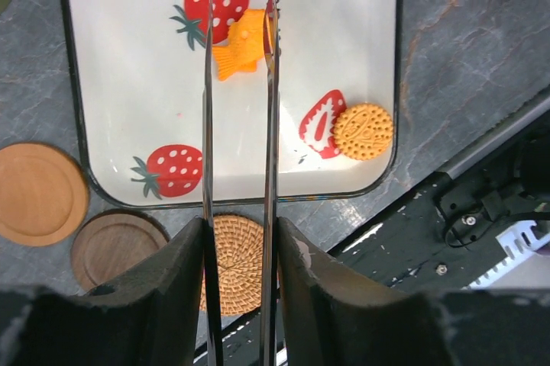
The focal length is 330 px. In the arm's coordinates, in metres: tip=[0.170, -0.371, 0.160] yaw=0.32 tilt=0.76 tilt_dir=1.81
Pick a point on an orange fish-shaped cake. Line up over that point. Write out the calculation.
Orange fish-shaped cake: pixel (237, 56)
Spot straight below the gripper: (229, 184)
Gap right in the picture ~ 0.008 m
Gap up in the picture ~ 0.105 m
Picture right, in the arm's axes = (cos(yaw), sin(yaw)) = (cos(0.32), sin(0.32)) = (0.949, 0.315)
Picture up, in the arm's axes = (-sin(yaw), cos(yaw)) = (-0.315, 0.949)
Move = gap right * picture right + gap up * picture up = 0.008 * (0.949, 0.315) + 0.105 * (-0.315, 0.949) = (-0.025, 0.102) m
Target = tip + move = (0.170, -0.371) + (-0.025, 0.102) = (0.145, -0.269) m
Distance to move = sqrt((-0.025)**2 + 0.102**2) = 0.105 m
Already lined up (within 0.02 m)? 0.105 >= 0.02, so no
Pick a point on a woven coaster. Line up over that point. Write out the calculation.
Woven coaster: pixel (237, 230)
Spot straight below the gripper: (229, 184)
Gap right in the picture ~ 0.007 m
Gap up in the picture ~ -0.042 m
Picture right, in the arm's axes = (cos(yaw), sin(yaw)) = (cos(0.32), sin(0.32)) = (0.949, 0.315)
Picture up, in the arm's axes = (-sin(yaw), cos(yaw)) = (-0.315, 0.949)
Move = gap right * picture right + gap up * picture up = 0.007 * (0.949, 0.315) + (-0.042) * (-0.315, 0.949) = (0.020, -0.038) m
Target = tip + move = (0.170, -0.371) + (0.020, -0.038) = (0.190, -0.409) m
Distance to move = sqrt(0.020**2 + (-0.038)**2) = 0.043 m
Already lined up (within 0.02 m)? 0.043 >= 0.02, so no
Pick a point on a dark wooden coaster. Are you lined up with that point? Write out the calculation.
Dark wooden coaster: pixel (121, 238)
Spot straight below the gripper: (229, 184)
Gap right in the picture ~ -0.095 m
Gap up in the picture ~ -0.046 m
Picture right, in the arm's axes = (cos(yaw), sin(yaw)) = (cos(0.32), sin(0.32)) = (0.949, 0.315)
Picture up, in the arm's axes = (-sin(yaw), cos(yaw)) = (-0.315, 0.949)
Move = gap right * picture right + gap up * picture up = -0.095 * (0.949, 0.315) + (-0.046) * (-0.315, 0.949) = (-0.076, -0.074) m
Target = tip + move = (0.170, -0.371) + (-0.076, -0.074) = (0.094, -0.445) m
Distance to move = sqrt((-0.076)**2 + (-0.074)**2) = 0.106 m
Lined up (within 0.02 m)? 0.106 >= 0.02, so no
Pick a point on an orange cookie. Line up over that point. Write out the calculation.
Orange cookie: pixel (363, 129)
Spot straight below the gripper: (229, 184)
Gap right in the picture ~ 0.112 m
Gap up in the picture ~ 0.047 m
Picture right, in the arm's axes = (cos(yaw), sin(yaw)) = (cos(0.32), sin(0.32)) = (0.949, 0.315)
Picture up, in the arm's axes = (-sin(yaw), cos(yaw)) = (-0.315, 0.949)
Move = gap right * picture right + gap up * picture up = 0.112 * (0.949, 0.315) + 0.047 * (-0.315, 0.949) = (0.091, 0.080) m
Target = tip + move = (0.170, -0.371) + (0.091, 0.080) = (0.261, -0.291) m
Distance to move = sqrt(0.091**2 + 0.080**2) = 0.121 m
Already lined up (within 0.02 m)? 0.121 >= 0.02, so no
